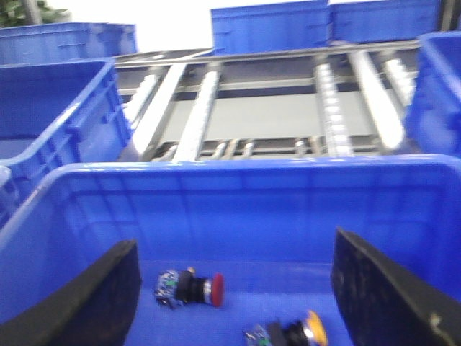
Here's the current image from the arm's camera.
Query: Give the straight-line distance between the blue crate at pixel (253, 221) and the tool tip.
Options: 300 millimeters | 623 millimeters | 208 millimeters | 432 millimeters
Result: 300 millimeters
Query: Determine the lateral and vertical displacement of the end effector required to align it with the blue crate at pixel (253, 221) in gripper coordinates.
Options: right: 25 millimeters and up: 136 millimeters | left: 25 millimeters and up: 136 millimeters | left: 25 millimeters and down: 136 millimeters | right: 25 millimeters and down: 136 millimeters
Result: right: 25 millimeters and down: 136 millimeters
